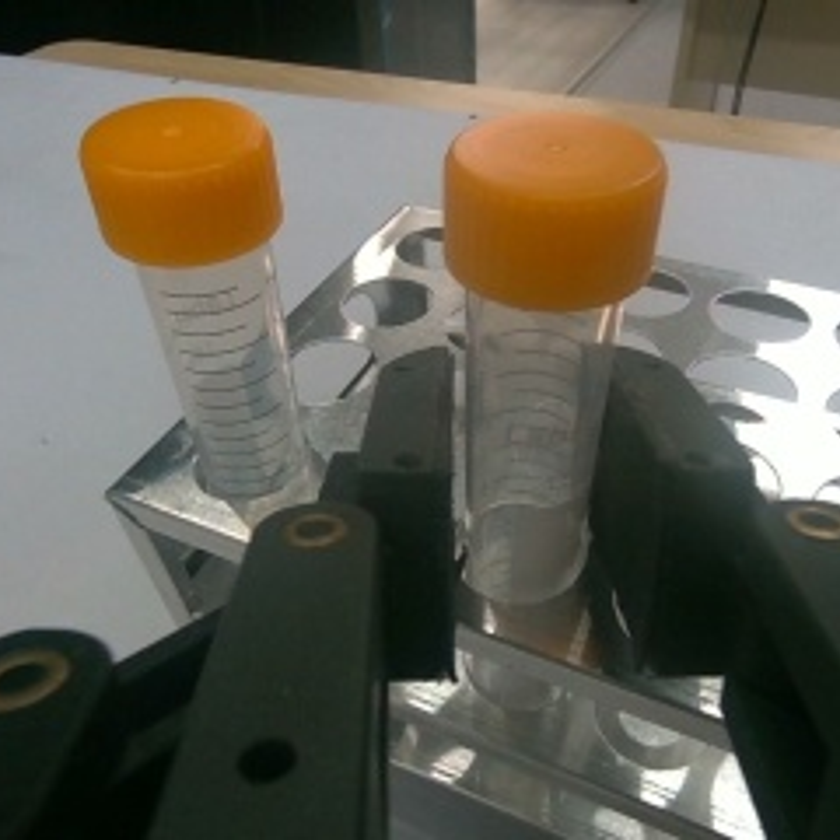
* **grip width for the orange cap at pixel (176, 152):** 1.9 cm
* **closer to viewer the orange cap at pixel (176, 152) vs the orange-capped tube at pixel (554, 176):** the orange-capped tube
